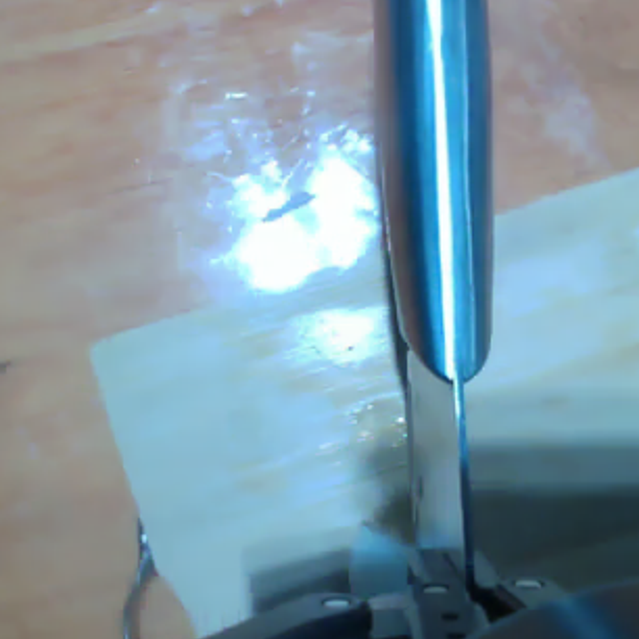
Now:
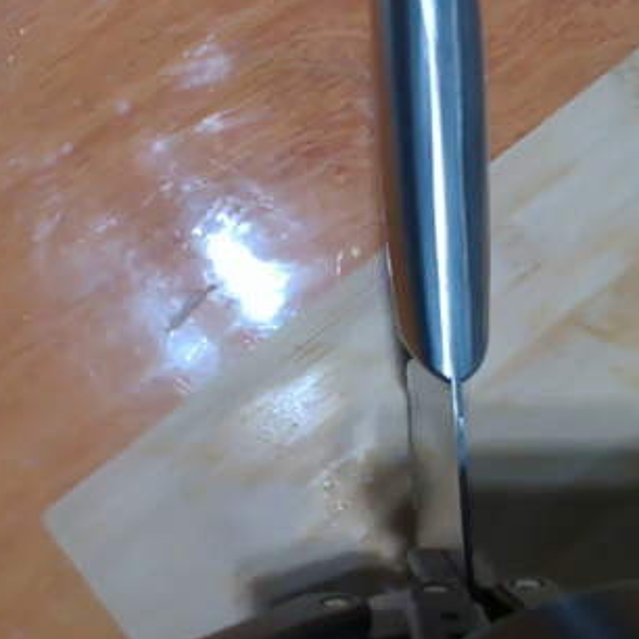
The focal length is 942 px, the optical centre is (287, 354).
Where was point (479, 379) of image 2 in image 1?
[539, 369]
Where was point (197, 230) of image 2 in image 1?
[324, 136]
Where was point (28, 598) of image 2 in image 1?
[49, 416]
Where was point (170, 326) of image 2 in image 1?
[266, 217]
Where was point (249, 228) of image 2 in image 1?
[375, 151]
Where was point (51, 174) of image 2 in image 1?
[209, 33]
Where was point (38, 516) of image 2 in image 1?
[86, 346]
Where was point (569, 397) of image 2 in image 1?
[617, 418]
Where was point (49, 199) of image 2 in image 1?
[199, 56]
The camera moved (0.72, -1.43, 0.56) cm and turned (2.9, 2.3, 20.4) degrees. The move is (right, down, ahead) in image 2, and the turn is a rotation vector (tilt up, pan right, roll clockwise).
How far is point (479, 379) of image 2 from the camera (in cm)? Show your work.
In image 1: (539, 369)
Lens distortion: small
With the camera's turn undone = (539, 369) rotated by (-2.9, -2.3, -20.4) degrees = (498, 334)
Disparity in y = 334 − 379 = -45 px
Pixels from centre = 334 − 354 = -20 px
Depth = (focal length × move down − pixels from centre × move ahead) ÷ disparity = (942 × (-1.43) − (-20) × 0.56) ÷ (-45) = (-1347.06 − (-11.2)) ÷ (-45) = -1335.86 ÷ (-45) = 29.7 cm
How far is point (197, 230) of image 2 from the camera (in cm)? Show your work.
In image 1: (324, 136)
Lens distortion: small
With the camera's turn undone = (324, 136) rotated by (-2.9, -2.3, -20.4) degrees = (218, 192)
Disparity in y = 192 − 230 = -38 px
Pixels from centre = 192 − 354 = -162 px
Depth = (focal length × move down − pixels from centre × move ahead) ÷ disparity = (942 × (-1.43) − (-162) × 0.56) ÷ (-38) = (-1347.06 − (-90.72)) ÷ (-38) = -1256.34 ÷ (-38) = 33.1 cm
